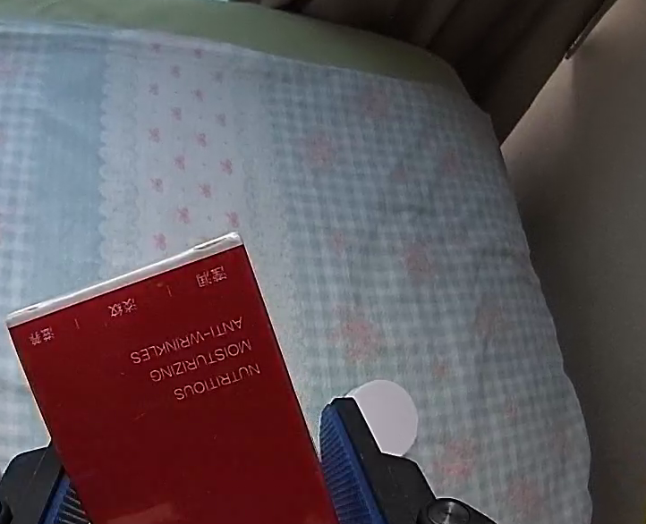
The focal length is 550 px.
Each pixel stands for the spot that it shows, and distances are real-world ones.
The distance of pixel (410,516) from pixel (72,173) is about 19 inches.
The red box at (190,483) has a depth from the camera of 3 inches.
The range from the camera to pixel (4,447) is 14 inches.
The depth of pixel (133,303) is 3 inches.
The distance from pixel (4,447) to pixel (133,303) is 15 inches.
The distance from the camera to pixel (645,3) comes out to 25 inches.
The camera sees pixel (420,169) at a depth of 26 inches.
